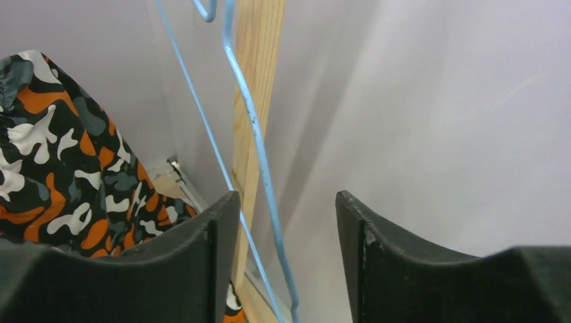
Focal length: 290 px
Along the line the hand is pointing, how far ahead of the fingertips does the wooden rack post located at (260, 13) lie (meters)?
0.059 m in the pointing direction.

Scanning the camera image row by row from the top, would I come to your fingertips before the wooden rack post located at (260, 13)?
No.

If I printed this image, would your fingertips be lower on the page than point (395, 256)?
No.

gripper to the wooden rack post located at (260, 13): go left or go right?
My answer: left.

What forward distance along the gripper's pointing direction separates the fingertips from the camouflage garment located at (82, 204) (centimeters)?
The camouflage garment located at (82, 204): 4.9 cm.

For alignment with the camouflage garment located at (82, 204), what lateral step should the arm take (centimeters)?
Around 17.9 cm left.

